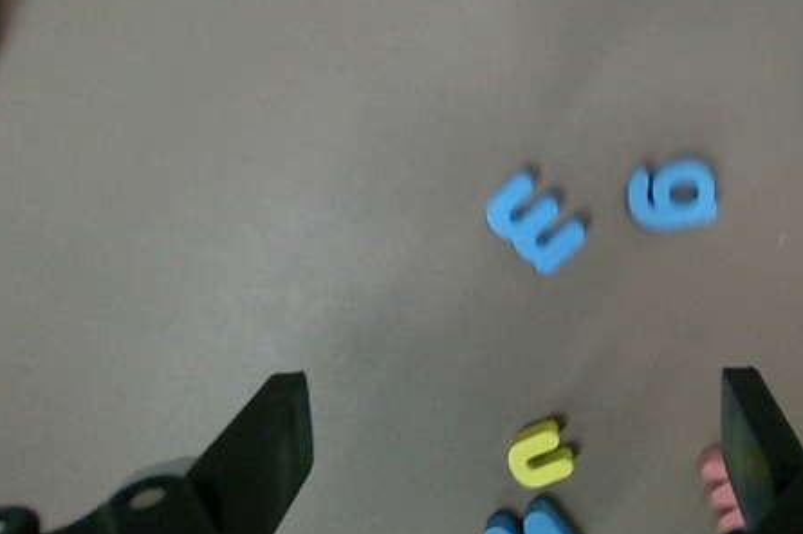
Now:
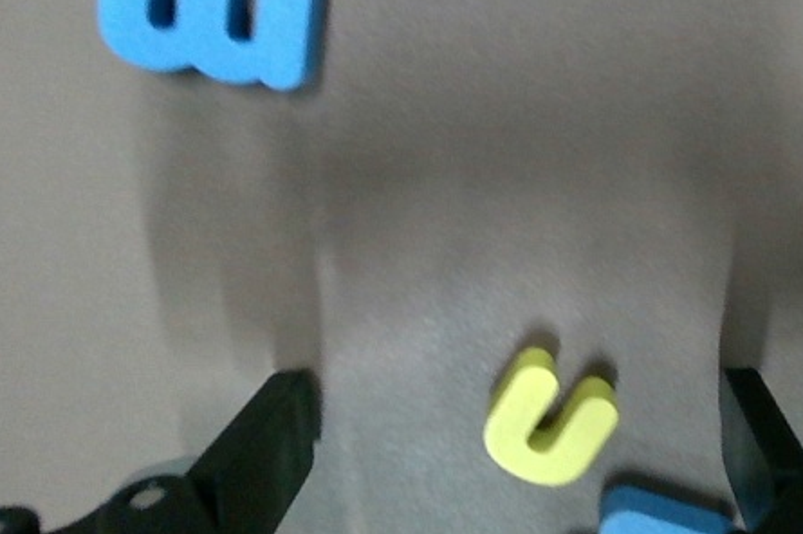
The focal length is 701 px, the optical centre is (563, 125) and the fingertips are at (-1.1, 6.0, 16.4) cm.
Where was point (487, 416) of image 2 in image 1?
[514, 443]
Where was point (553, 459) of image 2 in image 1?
[532, 474]
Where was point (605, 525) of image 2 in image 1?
[529, 515]
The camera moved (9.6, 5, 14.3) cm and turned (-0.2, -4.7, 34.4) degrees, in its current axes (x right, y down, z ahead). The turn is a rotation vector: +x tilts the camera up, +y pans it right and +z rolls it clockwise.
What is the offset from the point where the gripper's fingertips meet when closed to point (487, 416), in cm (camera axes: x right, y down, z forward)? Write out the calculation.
In image 1: (514, 443)
Lens distortion: small
Corrected for the turn = (514, 443) rotated by (0.2, 4.7, -34.4) degrees = (757, 398)
Shift in x = 757 - 487 = 270 px
Pixels from centre = 757 - 563 = 194 px
Depth = (focal length · move right - pixels from centre · move ahead) / shift = (701 · 9.6 - 194 · 14.3) / 270 = (6729.6 - 2774.2) / 270 = 3955.4 / 270 = 14.6 cm
Right of the camera = (x - centre x) · depth / focal length = (487 - 563) · 14.6 / 701 = -1.6 cm
Down from the camera = (y - centre y) · depth / focal length = (416 - 125) · 14.6 / 701 = 6.1 cm
From the fingertips = (right, down, depth) - fingertips = (-1.6, 6.1, 14.6) - (-1.1, 6.0, 16.4) = (-0.5, 0.1, -1.8) cm
Would closing now pinch that exact spot? yes
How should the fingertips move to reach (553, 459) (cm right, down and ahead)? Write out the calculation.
In image 1: (532, 474)
Lens distortion: small
Corrected for the turn = (532, 474) rotated by (0.2, 4.7, -34.4) degrees = (790, 414)
Shift in x = 790 - 553 = 237 px
Pixels from centre = 790 - 563 = 227 px
Depth = (focal length · move right - pixels from centre · move ahead) / shift = (701 · 9.6 - 227 · 14.3) / 237 = (6729.6 - 3246.1) / 237 = 3483.5 / 237 = 14.7 cm
Right of the camera = (x - centre x) · depth / focal length = (553 - 563) · 14.7 / 701 = -0.2 cm
Down from the camera = (y - centre y) · depth / focal length = (459 - 125) · 14.7 / 701 = 7.0 cm
From the fingertips = (right, down, depth) - fingertips = (-0.2, 7.0, 14.7) - (-1.1, 6.0, 16.4) = (0.9, 1.0, -1.7) cm
Would closing now pinch that exact spot? yes
